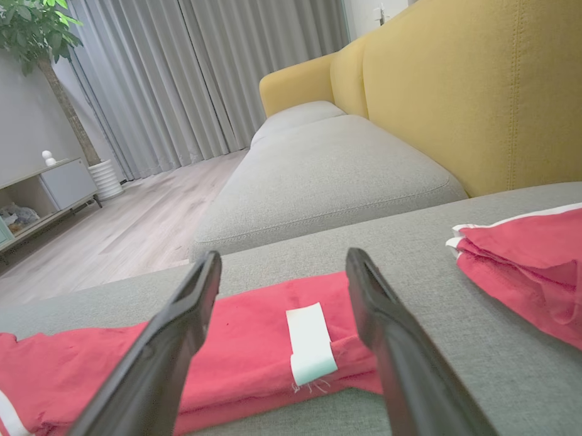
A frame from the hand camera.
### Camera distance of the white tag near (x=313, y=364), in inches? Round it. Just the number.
7

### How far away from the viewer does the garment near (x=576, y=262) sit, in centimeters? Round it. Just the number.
16

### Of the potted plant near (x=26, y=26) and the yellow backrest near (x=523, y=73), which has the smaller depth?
yellow backrest

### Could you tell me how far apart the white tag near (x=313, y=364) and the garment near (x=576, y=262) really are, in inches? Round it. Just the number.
6

